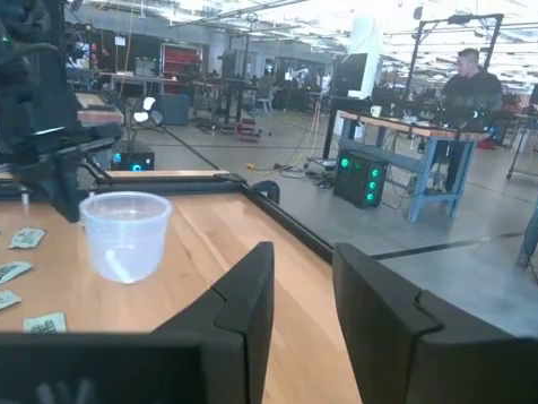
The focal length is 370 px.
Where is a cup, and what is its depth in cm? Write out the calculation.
Position in the image: (133, 261)
Edge pixels: (87, 240), (165, 235)
Size in pixels = √((165 − 87)² + (240 − 235)²) = 78 px
Actual size ≈ 8.6 cm
Distance = focal length × actual size / size in pixels = 370 × 8.6 / 78 = 40.8 cm
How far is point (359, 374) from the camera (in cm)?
8.3
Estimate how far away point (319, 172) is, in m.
4.193
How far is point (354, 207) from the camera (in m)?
3.489
